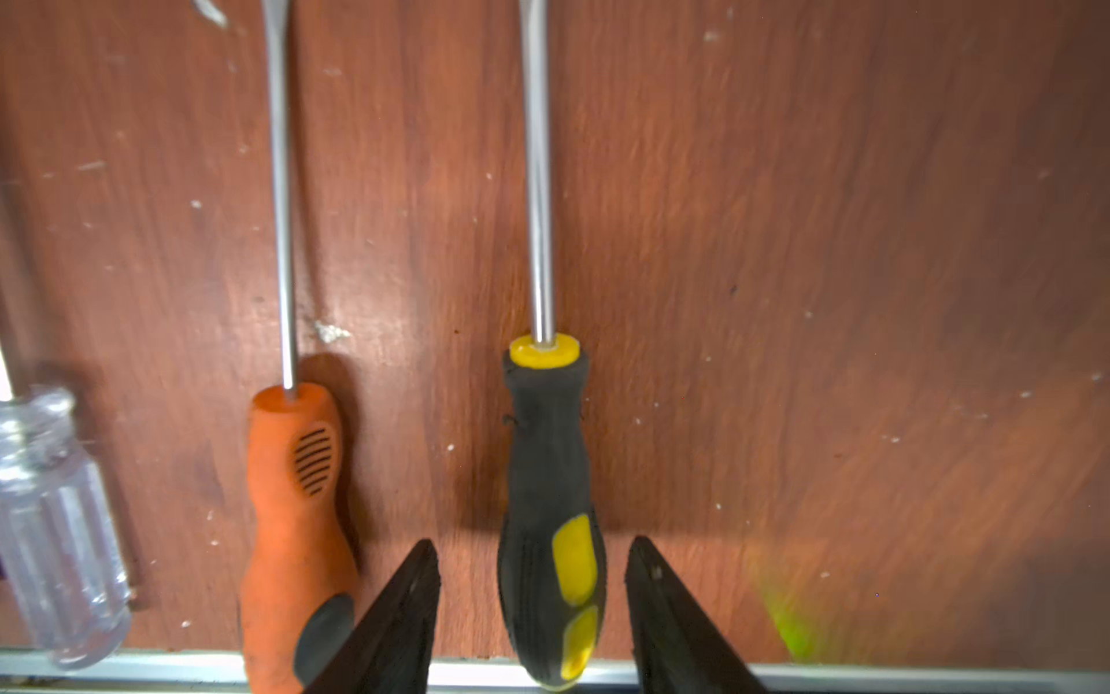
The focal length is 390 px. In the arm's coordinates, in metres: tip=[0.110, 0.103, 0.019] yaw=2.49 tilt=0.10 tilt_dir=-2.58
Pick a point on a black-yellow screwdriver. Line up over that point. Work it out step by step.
Black-yellow screwdriver: at (549, 550)
Where the gripper would land: (530, 562)
Offset right in the image ≈ 0.004 m
Offset up in the image ≈ 0.012 m
Image right, in the arm's axes = (cos(yaw), sin(yaw)) = (cos(2.49), sin(2.49)) = (-0.795, 0.606)
Image up, in the arm's axes = (-sin(yaw), cos(yaw)) = (-0.606, -0.795)
Move = offset right × image right + offset up × image up = 0.004 × (-0.795, 0.606) + 0.012 × (-0.606, -0.795) = (-0.010, -0.007) m
New position = tip + move = (0.110, 0.103) + (-0.010, -0.007) = (0.100, 0.096) m
Length of the move = √((-0.010)² + (-0.007)²) = 0.012 m
Lined up already (within 0.02 m)? 0.012 < 0.02, so yes
